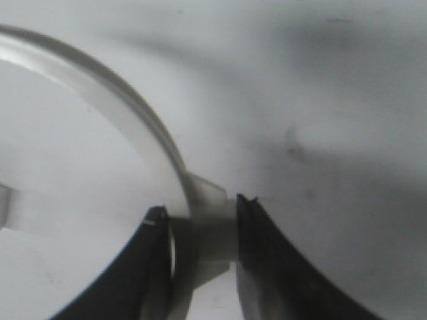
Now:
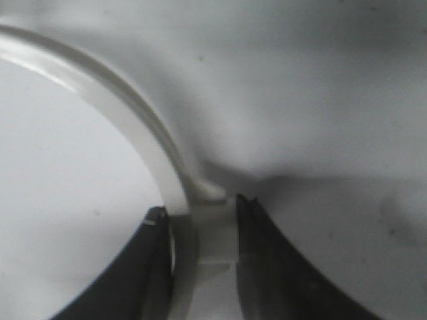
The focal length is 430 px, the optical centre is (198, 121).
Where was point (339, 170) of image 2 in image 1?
[258, 106]
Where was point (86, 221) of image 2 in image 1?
[75, 117]
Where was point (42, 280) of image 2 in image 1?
[35, 156]
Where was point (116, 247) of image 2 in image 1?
[95, 140]
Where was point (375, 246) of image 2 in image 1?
[273, 162]
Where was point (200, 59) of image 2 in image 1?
[178, 13]
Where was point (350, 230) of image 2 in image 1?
[259, 148]
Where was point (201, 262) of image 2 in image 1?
moved
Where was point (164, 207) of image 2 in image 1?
on the gripper
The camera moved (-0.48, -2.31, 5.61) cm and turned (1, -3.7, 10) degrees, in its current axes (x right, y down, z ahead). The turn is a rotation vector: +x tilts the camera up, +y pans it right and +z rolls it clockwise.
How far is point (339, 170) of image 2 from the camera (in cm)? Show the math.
Same point in image 1: (258, 106)
Lens distortion: small
Corrected for the turn = (258, 106) rotated by (-1, 3.7, -10) degrees = (283, 101)
Shift in y = 101 − 170 = -69 px
Pixels from centre = 101 − 121 = -20 px
Depth = (focal length × move down − pixels from centre × move ahead) ÷ shift = (430 × (-2.31) − (-20) × 5.61) ÷ (-69) = (-993.3 − (-112.2)) ÷ (-69) = -881.1 ÷ (-69) = 12.8 cm
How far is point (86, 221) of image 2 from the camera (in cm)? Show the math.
Same point in image 1: (75, 117)
Lens distortion: small
Corrected for the turn = (75, 117) rotated by (-1, 3.7, -10) degrees = (106, 143)
Shift in y = 143 − 221 = -78 px
Pixels from centre = 143 − 121 = 22 px
Depth = (focal length × move down − pixels from centre × move ahead) ÷ shift = (430 × (-2.31) − 22 × 5.61) ÷ (-78) = (-993.3 − 123.42) ÷ (-78) = -1116.72 ÷ (-78) = 14.3 cm
